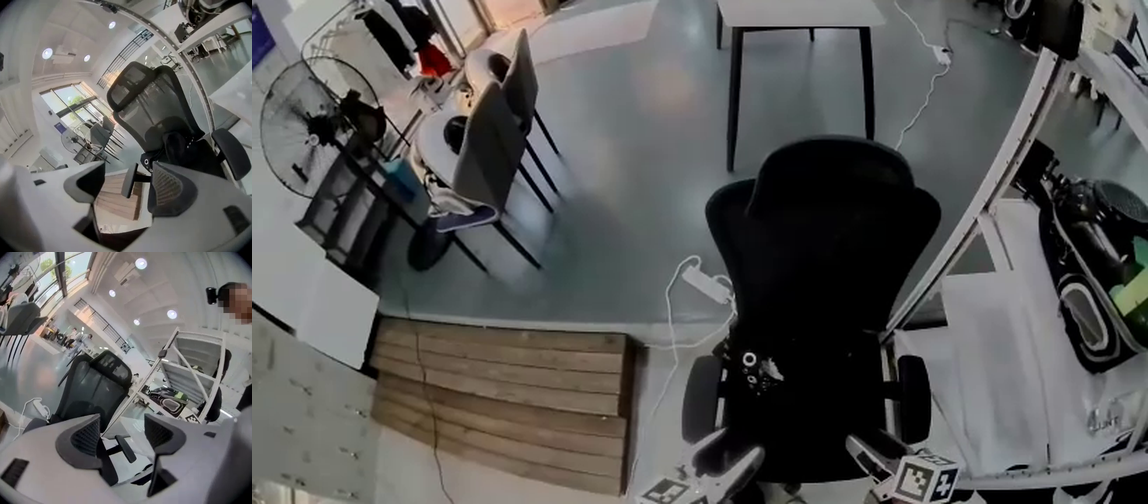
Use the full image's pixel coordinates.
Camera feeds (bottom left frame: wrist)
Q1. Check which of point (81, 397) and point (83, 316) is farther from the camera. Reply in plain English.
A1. Point (83, 316) is the more distant one.

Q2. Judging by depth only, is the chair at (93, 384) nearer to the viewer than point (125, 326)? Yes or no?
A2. yes

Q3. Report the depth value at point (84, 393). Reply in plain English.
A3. 18.6 inches from the camera.

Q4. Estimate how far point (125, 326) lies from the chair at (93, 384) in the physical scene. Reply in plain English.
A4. Roughly 263.4 inches.

